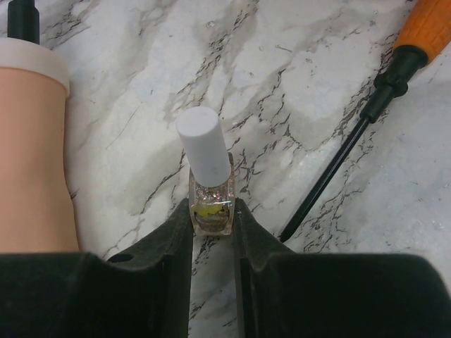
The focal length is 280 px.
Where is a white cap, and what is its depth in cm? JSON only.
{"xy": [198, 126], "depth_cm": 9.4}
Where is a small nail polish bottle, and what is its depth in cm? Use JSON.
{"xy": [212, 175], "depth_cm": 10.9}
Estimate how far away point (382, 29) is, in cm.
16.8
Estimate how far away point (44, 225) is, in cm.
14.0
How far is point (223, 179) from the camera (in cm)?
11.4
